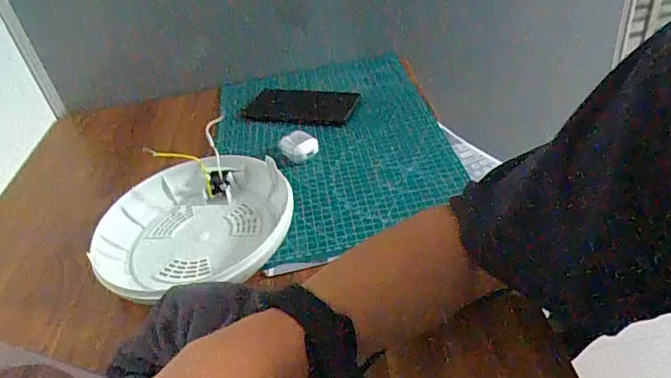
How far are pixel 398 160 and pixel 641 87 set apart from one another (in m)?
0.336

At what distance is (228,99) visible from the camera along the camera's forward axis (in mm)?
814

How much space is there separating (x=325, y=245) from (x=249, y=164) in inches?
5.54

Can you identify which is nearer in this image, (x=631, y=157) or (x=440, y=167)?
(x=631, y=157)

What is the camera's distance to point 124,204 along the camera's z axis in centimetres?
54.8

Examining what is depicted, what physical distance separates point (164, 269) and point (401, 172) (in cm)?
27.7

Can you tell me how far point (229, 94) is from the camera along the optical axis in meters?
0.805

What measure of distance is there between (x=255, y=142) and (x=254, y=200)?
15.0 centimetres

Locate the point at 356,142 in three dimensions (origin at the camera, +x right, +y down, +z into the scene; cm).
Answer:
(2.6, -5.9, 61.7)

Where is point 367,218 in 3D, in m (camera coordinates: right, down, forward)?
(0.033, 0.030, 0.511)

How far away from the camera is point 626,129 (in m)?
0.269

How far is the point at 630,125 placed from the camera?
26.7 centimetres

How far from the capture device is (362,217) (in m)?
0.514

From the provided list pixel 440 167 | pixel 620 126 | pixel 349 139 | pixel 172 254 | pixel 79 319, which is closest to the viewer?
pixel 620 126

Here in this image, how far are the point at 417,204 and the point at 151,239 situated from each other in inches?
11.41

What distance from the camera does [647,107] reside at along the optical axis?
0.259 metres

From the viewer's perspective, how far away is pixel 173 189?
578 mm

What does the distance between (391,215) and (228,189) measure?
18.8cm

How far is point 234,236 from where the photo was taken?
50.4cm

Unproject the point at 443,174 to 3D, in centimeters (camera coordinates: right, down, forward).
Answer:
(12.2, -1.6, 54.7)

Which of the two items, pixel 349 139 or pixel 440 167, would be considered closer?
pixel 440 167

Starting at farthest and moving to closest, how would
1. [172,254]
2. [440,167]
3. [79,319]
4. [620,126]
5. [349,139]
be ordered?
[349,139] → [440,167] → [172,254] → [79,319] → [620,126]

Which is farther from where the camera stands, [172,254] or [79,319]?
[172,254]
